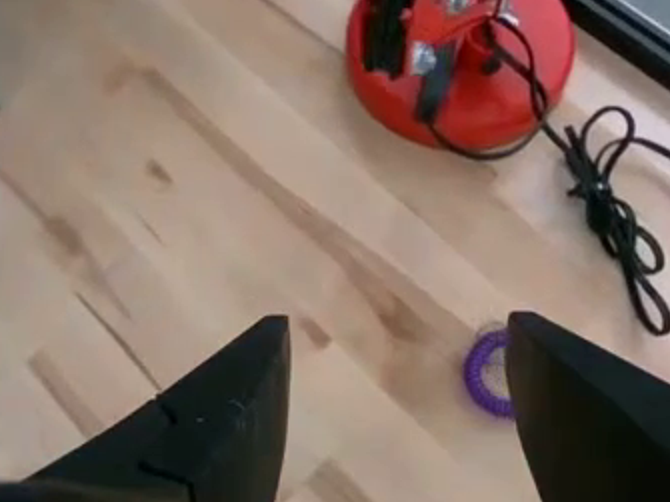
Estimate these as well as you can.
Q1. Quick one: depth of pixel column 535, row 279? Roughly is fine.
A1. About 15 in.

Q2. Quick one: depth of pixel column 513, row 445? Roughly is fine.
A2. About 13 in.

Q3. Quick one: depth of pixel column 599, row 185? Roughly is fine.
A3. About 15 in.

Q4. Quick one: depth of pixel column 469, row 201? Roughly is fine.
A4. About 16 in.

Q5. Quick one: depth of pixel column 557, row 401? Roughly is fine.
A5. About 3 in.

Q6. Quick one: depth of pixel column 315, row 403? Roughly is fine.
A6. About 14 in.

